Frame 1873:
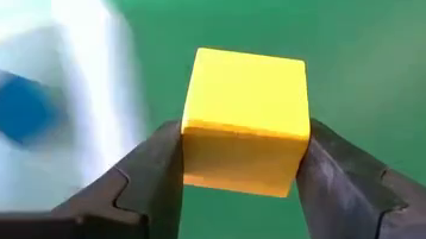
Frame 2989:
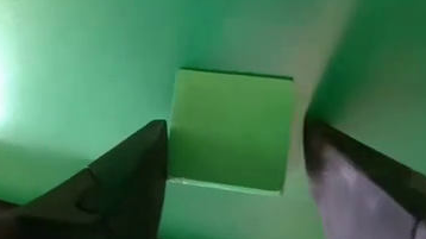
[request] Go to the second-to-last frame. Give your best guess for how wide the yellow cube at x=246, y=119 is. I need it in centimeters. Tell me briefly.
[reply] 2.9 cm
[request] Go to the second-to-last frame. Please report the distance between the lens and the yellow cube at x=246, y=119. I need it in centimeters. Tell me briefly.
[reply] I'd estimate 8.9 cm.
